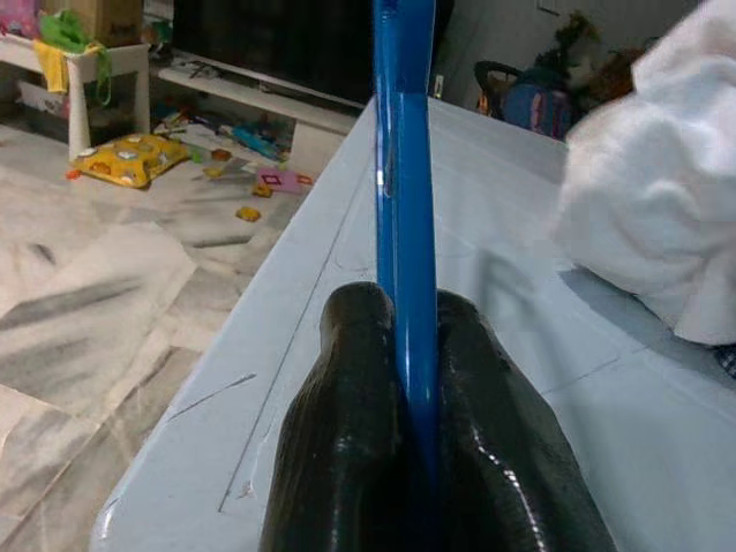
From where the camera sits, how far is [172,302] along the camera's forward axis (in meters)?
1.254

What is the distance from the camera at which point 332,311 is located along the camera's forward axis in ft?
0.279

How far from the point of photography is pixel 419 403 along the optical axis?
68mm

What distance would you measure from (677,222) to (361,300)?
24.0 cm

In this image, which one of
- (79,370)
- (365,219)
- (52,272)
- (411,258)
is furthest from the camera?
(52,272)

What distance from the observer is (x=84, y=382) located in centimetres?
98.8

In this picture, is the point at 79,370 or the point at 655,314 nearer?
the point at 655,314

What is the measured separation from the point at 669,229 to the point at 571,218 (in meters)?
0.055

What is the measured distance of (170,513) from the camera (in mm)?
130

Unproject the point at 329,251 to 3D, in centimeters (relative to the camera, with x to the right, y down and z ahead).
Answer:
(-2.2, -1.4, 27.0)

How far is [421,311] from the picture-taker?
2.94 inches

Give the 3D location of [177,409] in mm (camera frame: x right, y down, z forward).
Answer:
(-65, 45, 159)

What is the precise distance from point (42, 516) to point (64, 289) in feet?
1.969

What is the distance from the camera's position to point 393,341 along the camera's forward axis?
2.93 inches

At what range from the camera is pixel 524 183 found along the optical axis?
49.9 centimetres

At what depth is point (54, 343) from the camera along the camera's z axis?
1.046 metres

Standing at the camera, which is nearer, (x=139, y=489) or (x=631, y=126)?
(x=139, y=489)

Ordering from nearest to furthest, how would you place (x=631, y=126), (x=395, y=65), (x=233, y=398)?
(x=395, y=65) → (x=233, y=398) → (x=631, y=126)

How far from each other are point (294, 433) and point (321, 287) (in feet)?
0.579

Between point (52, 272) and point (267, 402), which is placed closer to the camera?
point (267, 402)

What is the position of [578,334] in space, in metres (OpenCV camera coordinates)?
(0.119, 0.033, 0.265)

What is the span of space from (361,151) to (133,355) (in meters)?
0.885

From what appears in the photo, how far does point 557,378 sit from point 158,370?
40.08 inches
